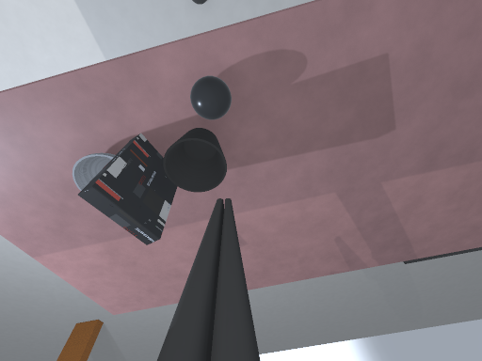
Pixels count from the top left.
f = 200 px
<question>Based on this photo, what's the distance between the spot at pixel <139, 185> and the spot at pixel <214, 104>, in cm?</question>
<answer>15 cm</answer>
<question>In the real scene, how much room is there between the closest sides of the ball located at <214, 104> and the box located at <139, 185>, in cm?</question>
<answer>11 cm</answer>
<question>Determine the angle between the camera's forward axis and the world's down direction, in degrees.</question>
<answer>35 deg</answer>
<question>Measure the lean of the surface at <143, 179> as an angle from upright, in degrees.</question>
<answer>0 deg</answer>
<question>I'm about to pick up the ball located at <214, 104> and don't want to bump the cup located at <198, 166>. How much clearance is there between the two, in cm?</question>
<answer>2 cm</answer>
